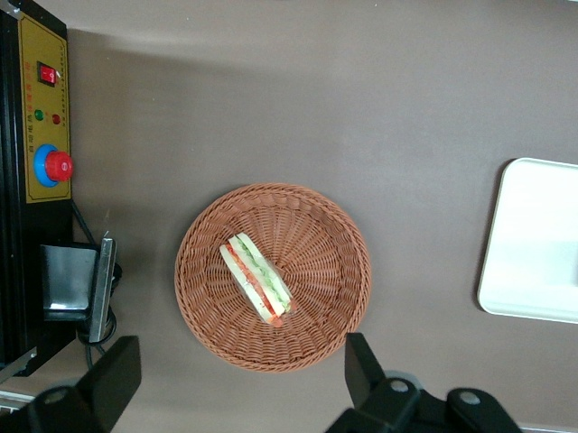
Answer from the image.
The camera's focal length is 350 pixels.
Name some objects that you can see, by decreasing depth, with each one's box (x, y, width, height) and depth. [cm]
1. white tray: [479, 158, 99, 165]; 59.2 cm
2. brown wicker basket: [175, 183, 196, 189]; 56.1 cm
3. sandwich: [219, 233, 77, 94]; 48.6 cm

